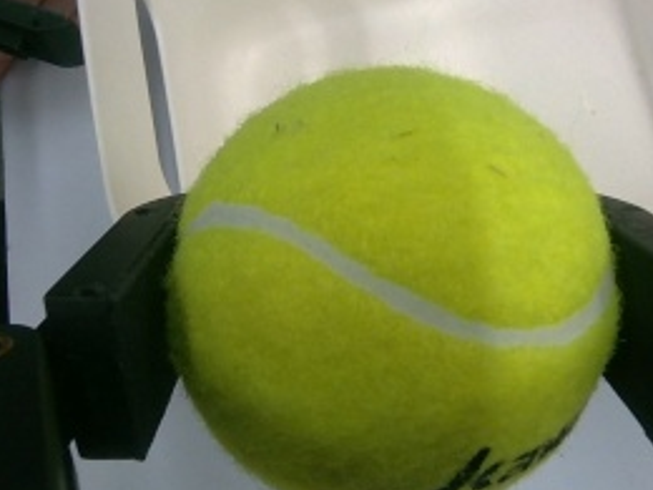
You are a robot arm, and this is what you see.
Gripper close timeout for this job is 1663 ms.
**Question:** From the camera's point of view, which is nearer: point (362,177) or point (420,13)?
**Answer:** Point (362,177)

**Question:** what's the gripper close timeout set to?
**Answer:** 1663 ms

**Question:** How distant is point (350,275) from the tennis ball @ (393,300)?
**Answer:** Roughly 0.006 meters

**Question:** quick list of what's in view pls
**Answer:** tennis ball, dark gripper fingers, white container

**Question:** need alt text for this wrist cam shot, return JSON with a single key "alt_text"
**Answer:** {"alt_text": "Yellow-green tennis ball with a pale curved seam, held between two dark gripper fingers in front of a white container"}

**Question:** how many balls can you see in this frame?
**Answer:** There is one ball.

